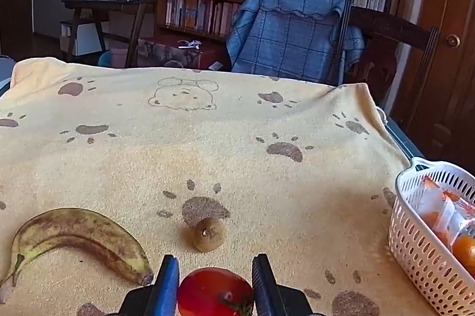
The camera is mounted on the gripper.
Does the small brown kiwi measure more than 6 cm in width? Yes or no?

No.

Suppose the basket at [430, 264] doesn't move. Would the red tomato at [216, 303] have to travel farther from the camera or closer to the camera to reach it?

Farther.

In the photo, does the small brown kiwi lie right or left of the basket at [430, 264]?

Left.

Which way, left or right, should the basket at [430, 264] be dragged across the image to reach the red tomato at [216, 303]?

Left.

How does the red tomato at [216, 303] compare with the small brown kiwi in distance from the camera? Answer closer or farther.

Closer.

